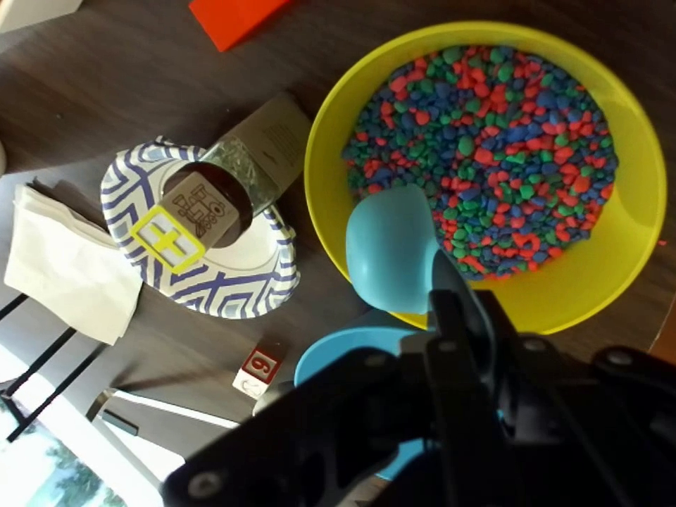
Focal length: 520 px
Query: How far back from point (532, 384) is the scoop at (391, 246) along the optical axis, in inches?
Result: About 4 inches
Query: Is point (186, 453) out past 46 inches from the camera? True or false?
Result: False
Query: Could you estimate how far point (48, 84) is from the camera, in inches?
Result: About 16 inches
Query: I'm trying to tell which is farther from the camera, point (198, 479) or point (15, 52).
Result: Point (15, 52)
